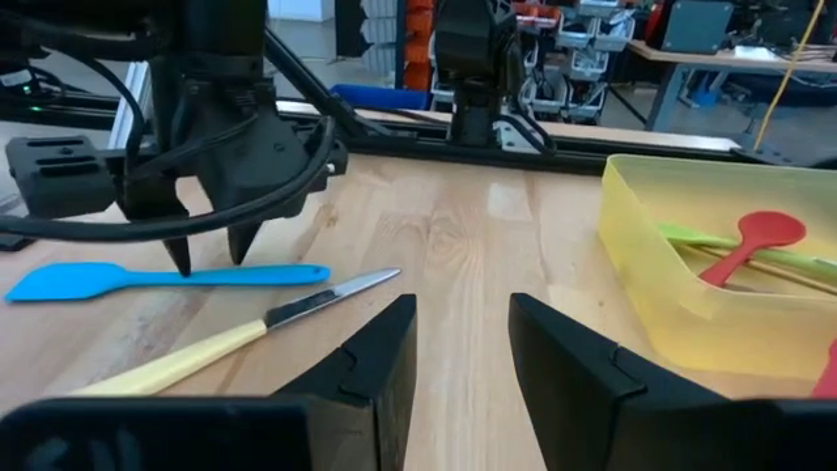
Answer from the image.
> If you ran a tape measure from the lens to each object, which of the cream-handled knife @ 152,377 or the red spatula @ 768,228 would give the smaller reading?
the cream-handled knife
> When packing items in order from the camera's right side to its left side, would the gripper be packed before the green utensil @ 818,267?
no
> Which arrow key, right or left, moves a cursor on this image from the red spatula @ 768,228 toward the cream-handled knife @ 152,377?
left
> Shove the green utensil @ 818,267 toward the cream-handled knife @ 152,377: does it go left or right in this picture?
left
> Suppose a depth sensor's output is colored so far things are bright and near things are dark. Which of the red spatula @ 768,228 or the cream-handled knife @ 152,377 shows up darker?
the cream-handled knife
